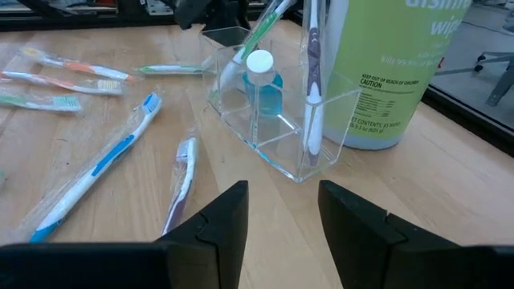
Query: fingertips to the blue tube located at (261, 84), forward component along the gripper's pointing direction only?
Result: approx. 0.131 metres
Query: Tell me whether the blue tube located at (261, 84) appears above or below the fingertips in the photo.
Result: above
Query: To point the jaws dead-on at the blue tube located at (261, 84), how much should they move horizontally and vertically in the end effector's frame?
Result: 0.008 metres to the left, 0.026 metres up
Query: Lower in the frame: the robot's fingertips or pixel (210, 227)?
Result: pixel (210, 227)
